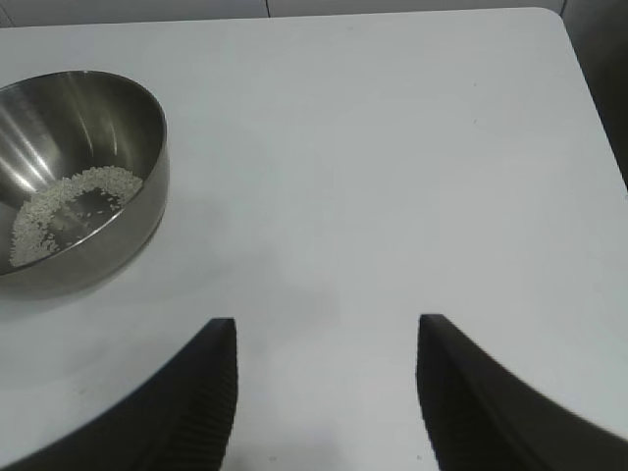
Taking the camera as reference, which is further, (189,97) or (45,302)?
(189,97)

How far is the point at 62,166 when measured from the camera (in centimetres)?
46.5

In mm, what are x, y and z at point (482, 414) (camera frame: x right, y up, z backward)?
(26, -30, -80)

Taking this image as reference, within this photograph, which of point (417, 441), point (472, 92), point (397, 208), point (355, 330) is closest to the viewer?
point (417, 441)

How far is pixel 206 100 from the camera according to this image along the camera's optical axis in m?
0.548

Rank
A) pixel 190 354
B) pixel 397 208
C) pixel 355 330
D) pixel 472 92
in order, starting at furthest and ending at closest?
pixel 472 92 > pixel 397 208 > pixel 355 330 > pixel 190 354

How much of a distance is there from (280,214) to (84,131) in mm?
196

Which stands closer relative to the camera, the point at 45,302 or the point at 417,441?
the point at 417,441

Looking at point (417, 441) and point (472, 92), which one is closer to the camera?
point (417, 441)

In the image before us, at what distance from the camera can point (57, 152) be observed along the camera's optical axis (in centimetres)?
46.2

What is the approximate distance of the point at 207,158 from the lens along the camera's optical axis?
48.8 cm

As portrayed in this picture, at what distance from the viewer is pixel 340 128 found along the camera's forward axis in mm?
505

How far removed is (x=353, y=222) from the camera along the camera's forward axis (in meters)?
0.425

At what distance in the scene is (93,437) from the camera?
72 mm

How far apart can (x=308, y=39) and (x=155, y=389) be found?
0.586 m

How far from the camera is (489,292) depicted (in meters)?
0.373

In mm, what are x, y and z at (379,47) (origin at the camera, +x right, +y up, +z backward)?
(73, 208, -593)

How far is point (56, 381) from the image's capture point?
35.0 cm

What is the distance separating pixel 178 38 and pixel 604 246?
1.728 feet

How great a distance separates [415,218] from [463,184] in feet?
0.193

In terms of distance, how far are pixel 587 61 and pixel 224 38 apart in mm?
466

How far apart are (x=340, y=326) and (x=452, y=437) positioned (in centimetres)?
26.9

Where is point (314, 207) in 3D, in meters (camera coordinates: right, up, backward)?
(-0.003, 0.015, -0.438)
